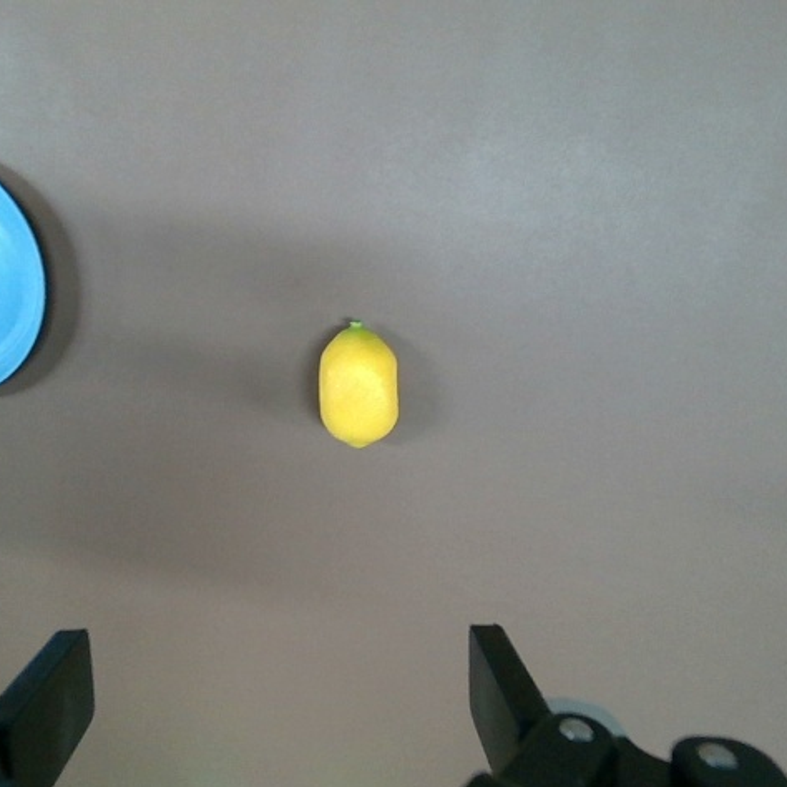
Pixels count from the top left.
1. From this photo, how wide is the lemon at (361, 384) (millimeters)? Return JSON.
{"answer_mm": 58}
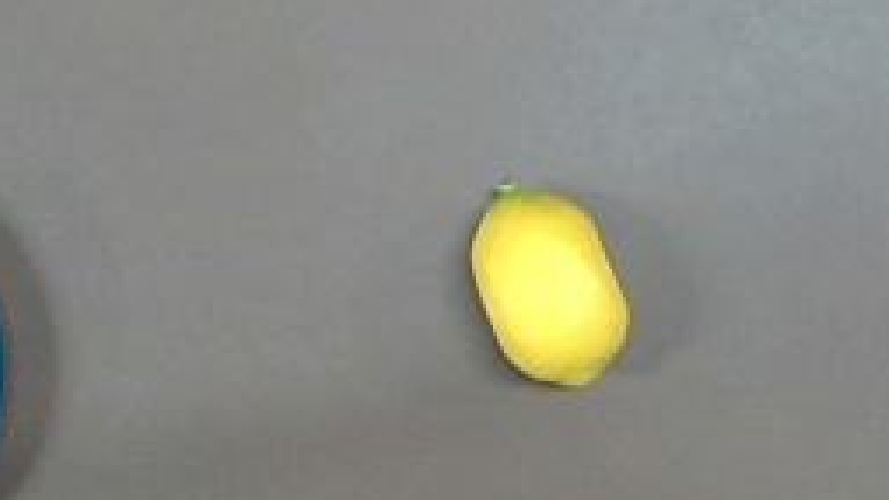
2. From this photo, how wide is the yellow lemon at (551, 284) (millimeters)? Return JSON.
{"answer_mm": 57}
